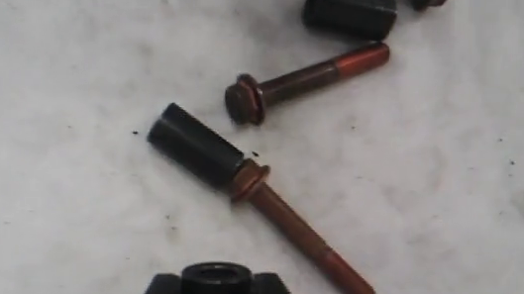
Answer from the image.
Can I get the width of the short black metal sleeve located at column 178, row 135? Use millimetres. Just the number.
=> 17
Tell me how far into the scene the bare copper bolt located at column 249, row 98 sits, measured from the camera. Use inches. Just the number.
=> 7.2
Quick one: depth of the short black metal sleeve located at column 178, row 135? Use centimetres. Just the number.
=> 17.7
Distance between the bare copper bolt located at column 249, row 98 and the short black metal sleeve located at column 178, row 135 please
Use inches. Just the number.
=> 1.2
